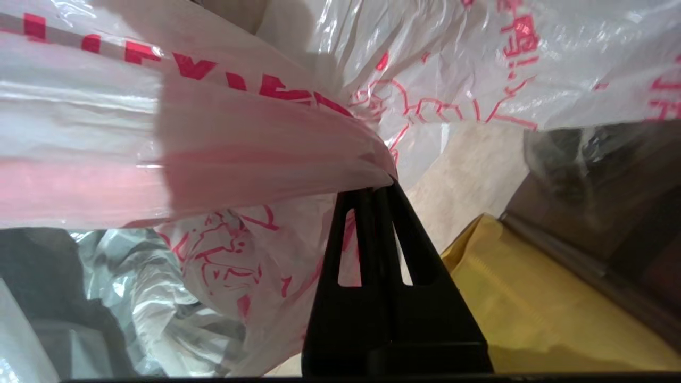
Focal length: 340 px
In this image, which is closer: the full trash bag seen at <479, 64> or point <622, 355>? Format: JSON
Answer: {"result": "full trash bag seen at <479, 64>"}
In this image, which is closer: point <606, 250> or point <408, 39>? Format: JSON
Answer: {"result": "point <408, 39>"}
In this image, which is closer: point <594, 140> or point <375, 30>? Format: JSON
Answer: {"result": "point <375, 30>"}
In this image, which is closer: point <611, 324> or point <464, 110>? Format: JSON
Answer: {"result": "point <464, 110>"}
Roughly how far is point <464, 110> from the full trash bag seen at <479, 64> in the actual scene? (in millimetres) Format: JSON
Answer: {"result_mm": 39}
